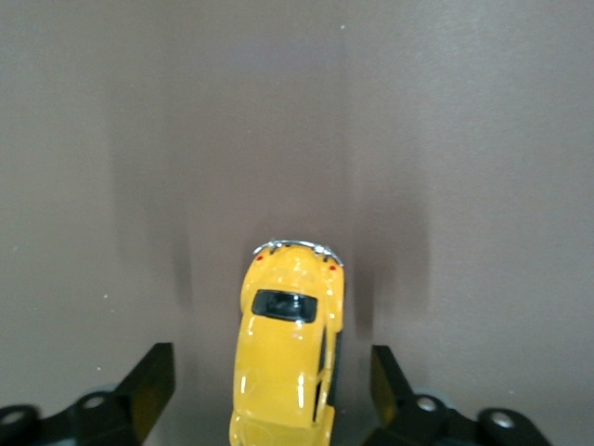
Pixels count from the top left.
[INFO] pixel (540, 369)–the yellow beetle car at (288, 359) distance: 11.1 cm
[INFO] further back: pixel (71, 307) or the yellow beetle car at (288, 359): pixel (71, 307)
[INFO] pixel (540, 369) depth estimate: 15.5 cm
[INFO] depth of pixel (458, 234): 15.6 cm
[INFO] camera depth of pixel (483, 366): 15.9 cm
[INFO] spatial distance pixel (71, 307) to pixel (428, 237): 18.9 cm
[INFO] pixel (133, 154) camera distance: 18.0 cm
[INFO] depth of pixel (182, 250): 18.0 cm
